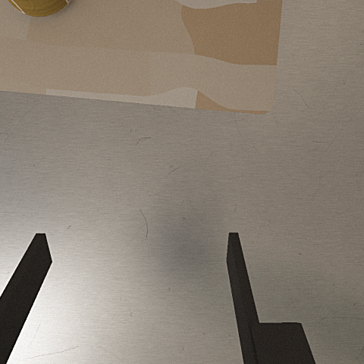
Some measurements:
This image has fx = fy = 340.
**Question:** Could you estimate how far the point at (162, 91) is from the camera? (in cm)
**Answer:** The depth is 30.1 centimeters.

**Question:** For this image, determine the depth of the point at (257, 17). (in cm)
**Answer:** Somewhere near 30.1 centimeters.

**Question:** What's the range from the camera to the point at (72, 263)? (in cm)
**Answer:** About 29.9 centimeters.

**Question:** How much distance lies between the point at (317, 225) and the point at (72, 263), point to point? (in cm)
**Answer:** Somewhere around 21.3 centimeters.

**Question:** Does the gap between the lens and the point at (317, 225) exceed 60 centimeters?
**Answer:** No

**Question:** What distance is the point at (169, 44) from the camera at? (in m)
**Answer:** Around 0.302 meters.

